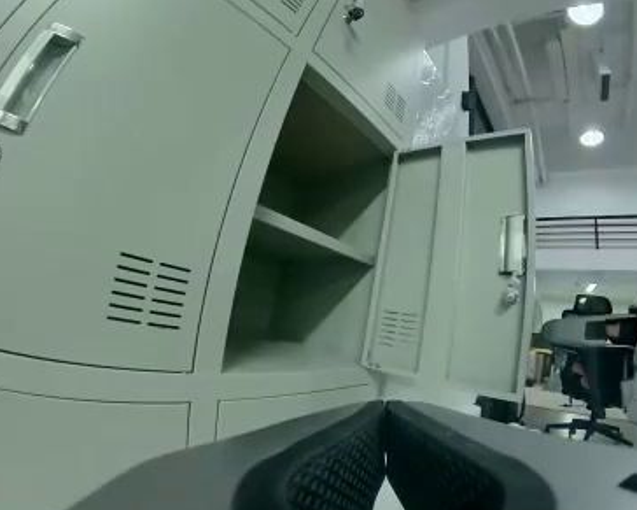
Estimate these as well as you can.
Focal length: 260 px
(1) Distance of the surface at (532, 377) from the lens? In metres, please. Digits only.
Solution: 3.273
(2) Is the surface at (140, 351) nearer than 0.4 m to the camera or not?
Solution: yes
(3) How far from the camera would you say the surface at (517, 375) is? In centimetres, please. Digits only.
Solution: 26.8
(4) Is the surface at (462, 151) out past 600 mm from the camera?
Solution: no
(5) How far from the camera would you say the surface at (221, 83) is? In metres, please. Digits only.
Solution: 0.282
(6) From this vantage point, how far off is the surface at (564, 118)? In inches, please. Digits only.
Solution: 152.8
